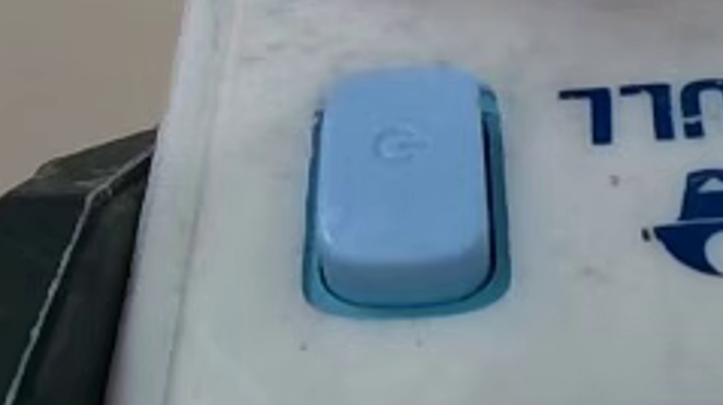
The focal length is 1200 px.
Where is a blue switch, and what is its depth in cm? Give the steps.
Location: (403, 167)
Edge pixels: (313, 188), (491, 188)
Span in the image = 491 - 313 = 178 px
True span ≈ 1.1 cm
Depth = focal length * true span / span in the image = 1200 * 1.1 / 178 = 7.4 cm
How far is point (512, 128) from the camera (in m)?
0.081
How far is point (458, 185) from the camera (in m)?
0.074
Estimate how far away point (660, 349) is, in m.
0.068
